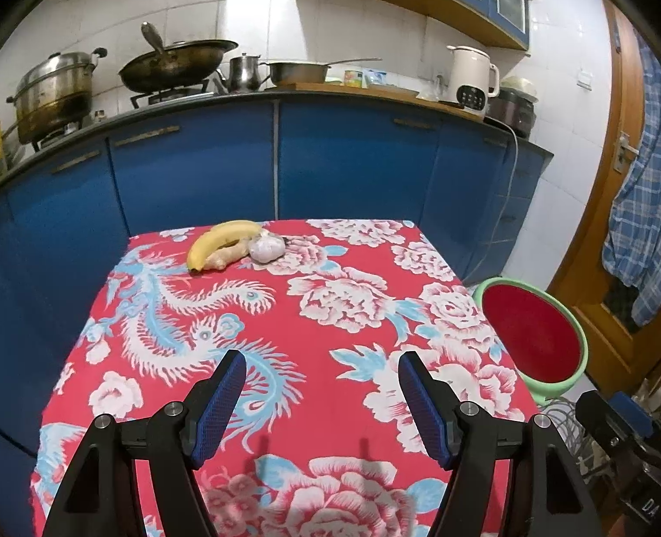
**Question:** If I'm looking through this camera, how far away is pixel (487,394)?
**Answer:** Approx. 229 mm

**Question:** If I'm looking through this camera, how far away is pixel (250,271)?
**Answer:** Approx. 370 mm

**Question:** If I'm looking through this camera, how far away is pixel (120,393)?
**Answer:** Approx. 191 mm

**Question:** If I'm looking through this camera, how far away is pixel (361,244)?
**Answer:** Approx. 451 mm

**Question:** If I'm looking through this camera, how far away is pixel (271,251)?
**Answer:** Approx. 374 mm

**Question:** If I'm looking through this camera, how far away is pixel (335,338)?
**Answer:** Approx. 285 mm

